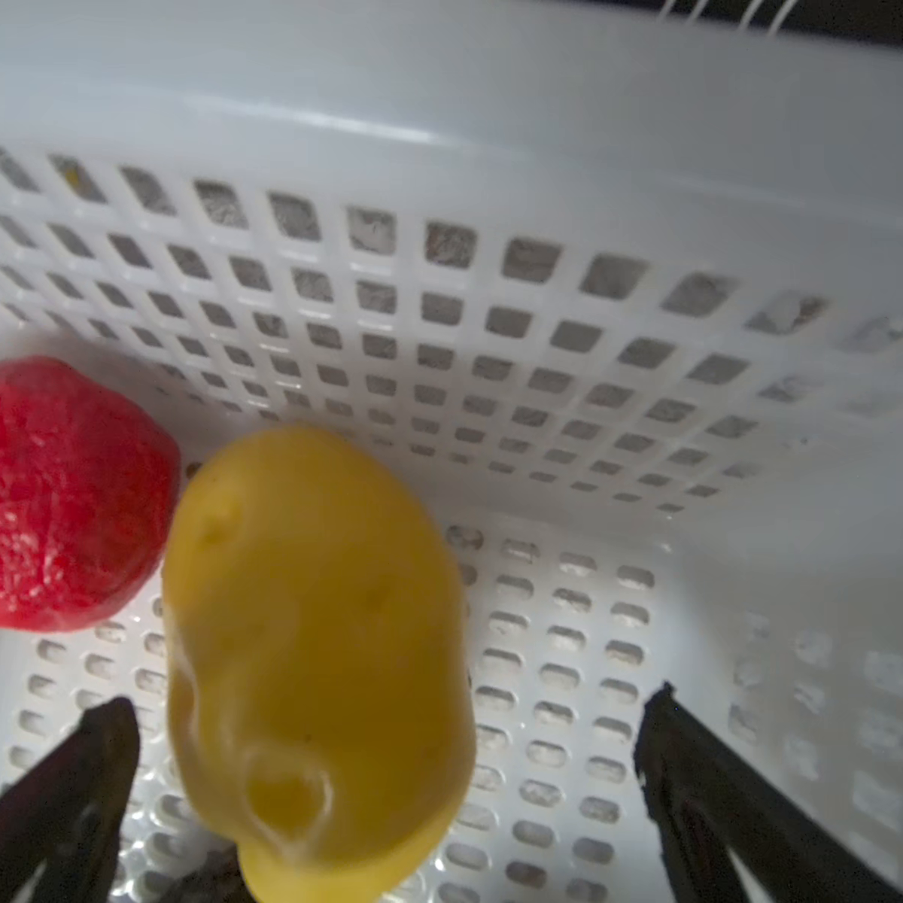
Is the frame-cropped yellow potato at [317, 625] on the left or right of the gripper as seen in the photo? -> For the frame-cropped yellow potato at [317, 625], it's left.
